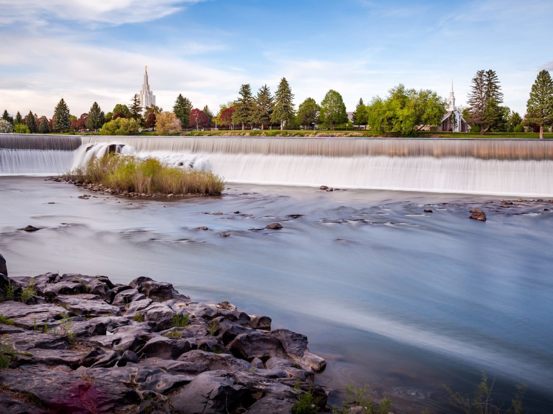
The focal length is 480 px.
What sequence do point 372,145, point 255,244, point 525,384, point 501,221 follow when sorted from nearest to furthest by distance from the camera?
1. point 525,384
2. point 255,244
3. point 501,221
4. point 372,145

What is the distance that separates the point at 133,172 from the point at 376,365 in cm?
1912

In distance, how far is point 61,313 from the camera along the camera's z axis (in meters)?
6.24

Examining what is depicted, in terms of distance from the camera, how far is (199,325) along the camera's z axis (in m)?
6.15

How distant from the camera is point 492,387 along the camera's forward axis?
535 cm

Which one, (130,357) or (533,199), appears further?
(533,199)

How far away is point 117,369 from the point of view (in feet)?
15.0

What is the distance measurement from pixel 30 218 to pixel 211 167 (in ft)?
51.8

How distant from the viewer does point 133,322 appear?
6.20 meters

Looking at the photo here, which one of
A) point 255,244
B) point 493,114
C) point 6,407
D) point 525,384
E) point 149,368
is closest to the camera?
point 6,407

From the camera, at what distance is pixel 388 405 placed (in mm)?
4427

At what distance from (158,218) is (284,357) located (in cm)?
1211

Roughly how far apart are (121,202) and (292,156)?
12.6m

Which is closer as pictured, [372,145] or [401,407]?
[401,407]

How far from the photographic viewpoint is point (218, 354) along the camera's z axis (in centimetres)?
498

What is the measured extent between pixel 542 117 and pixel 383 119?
22.6 metres

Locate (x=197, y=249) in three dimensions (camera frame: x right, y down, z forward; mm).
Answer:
(-2041, 1087, 12396)

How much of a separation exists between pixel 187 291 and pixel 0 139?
104 feet

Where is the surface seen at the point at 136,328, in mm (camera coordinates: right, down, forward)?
(-1686, 1471, 5805)

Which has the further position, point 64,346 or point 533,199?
point 533,199

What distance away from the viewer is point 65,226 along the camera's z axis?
15.2m

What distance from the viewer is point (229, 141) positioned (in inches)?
1277

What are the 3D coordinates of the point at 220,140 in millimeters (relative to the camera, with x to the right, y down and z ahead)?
(-3859, -4549, 32885)
